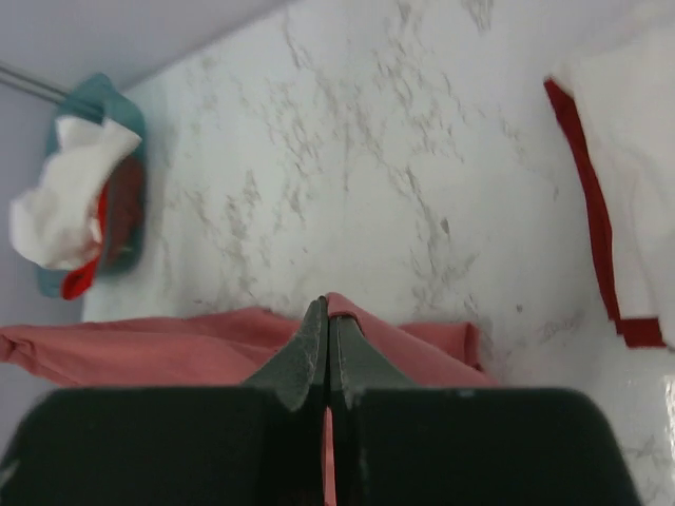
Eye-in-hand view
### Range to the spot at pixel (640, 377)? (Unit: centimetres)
28.2

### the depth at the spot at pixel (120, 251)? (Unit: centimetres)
65.0

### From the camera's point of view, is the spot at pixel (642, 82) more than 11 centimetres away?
Yes.

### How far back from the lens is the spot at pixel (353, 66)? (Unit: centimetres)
46.2

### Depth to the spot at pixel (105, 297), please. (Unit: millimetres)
718

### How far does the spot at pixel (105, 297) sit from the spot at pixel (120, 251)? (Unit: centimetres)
12.3

